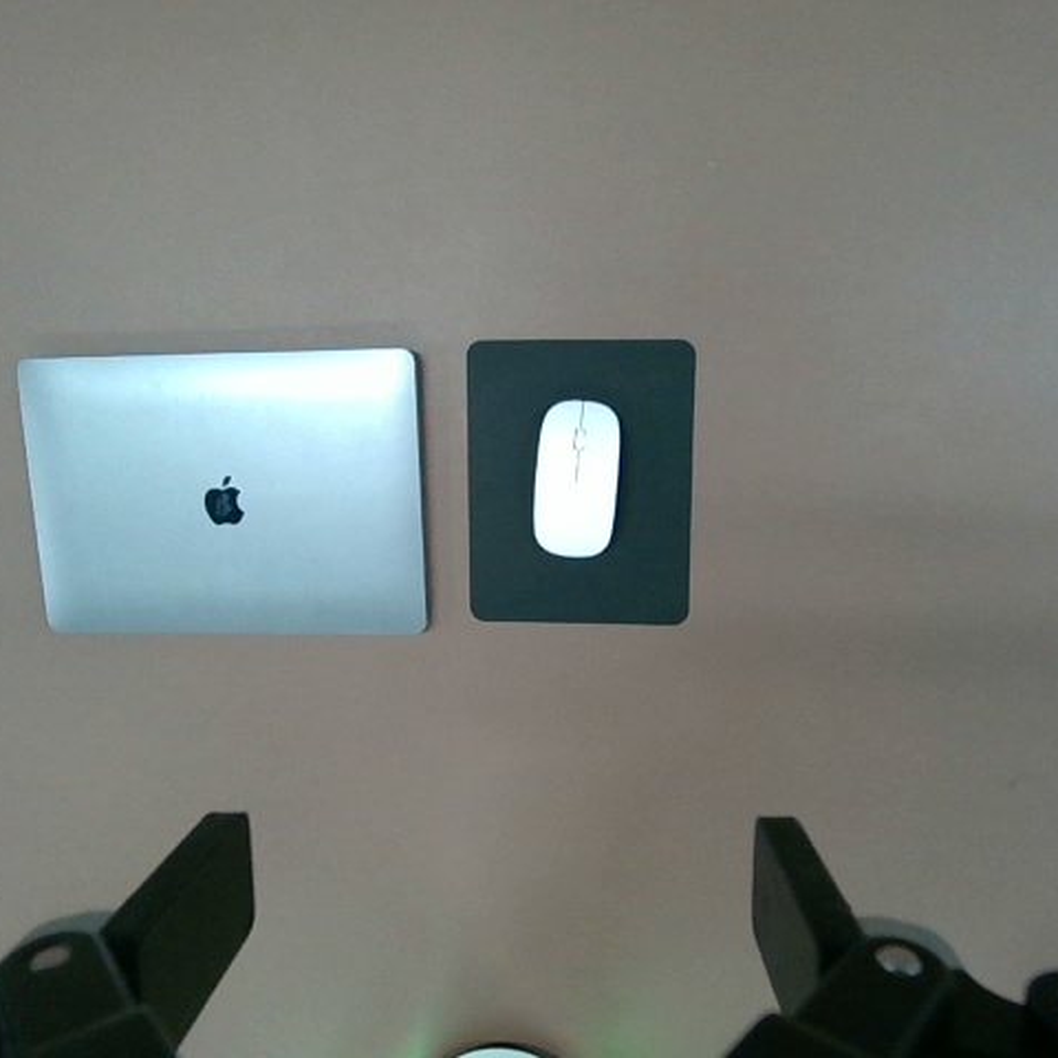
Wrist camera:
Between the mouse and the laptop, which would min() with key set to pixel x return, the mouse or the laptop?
The laptop.
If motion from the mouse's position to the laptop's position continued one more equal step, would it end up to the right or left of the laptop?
Left.
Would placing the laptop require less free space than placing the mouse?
No.
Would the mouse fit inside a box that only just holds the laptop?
Yes.
